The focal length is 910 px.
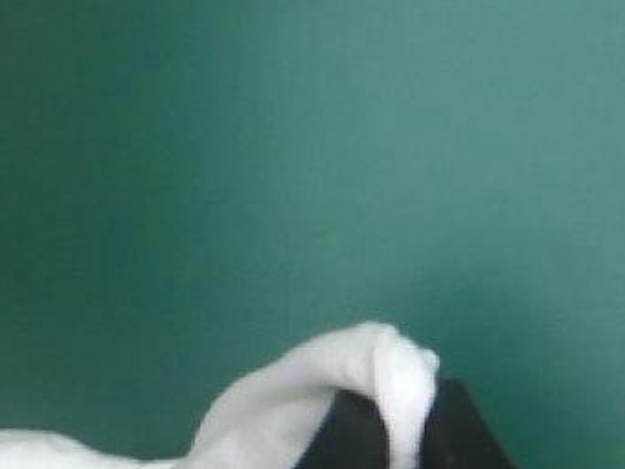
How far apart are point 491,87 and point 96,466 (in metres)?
0.137

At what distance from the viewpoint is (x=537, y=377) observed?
221 millimetres

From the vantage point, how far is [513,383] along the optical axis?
222 mm

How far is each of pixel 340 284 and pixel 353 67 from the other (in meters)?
0.057

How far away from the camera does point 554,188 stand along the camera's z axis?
0.738ft

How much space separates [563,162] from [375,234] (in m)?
0.051

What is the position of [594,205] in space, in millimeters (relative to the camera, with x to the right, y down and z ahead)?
(71, -7, 223)

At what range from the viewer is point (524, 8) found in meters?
0.232

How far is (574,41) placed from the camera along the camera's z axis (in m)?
0.229

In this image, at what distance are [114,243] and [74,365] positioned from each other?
33 mm

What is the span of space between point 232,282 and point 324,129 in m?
0.046

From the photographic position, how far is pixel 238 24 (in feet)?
0.807

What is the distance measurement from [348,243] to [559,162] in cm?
5.8

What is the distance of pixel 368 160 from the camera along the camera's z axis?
0.235 m

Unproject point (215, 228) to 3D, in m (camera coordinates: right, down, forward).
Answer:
(-0.025, -0.002, 0.240)

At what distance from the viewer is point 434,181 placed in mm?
231

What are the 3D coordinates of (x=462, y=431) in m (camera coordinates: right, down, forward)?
(0.017, 0.022, 0.101)

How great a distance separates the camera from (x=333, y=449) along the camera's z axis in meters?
0.098
